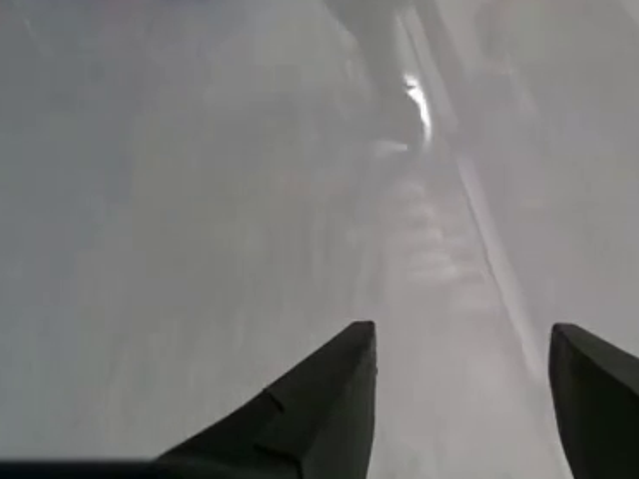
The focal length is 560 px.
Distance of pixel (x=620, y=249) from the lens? 23.2cm
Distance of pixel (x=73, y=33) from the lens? 40.3cm
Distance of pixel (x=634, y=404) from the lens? 6.7cm
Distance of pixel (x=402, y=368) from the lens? 21.4cm
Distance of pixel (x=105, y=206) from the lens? 29.4cm
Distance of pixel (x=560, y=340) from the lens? 9.5cm
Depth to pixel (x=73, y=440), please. 21.9cm
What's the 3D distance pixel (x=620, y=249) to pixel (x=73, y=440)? 23.4cm
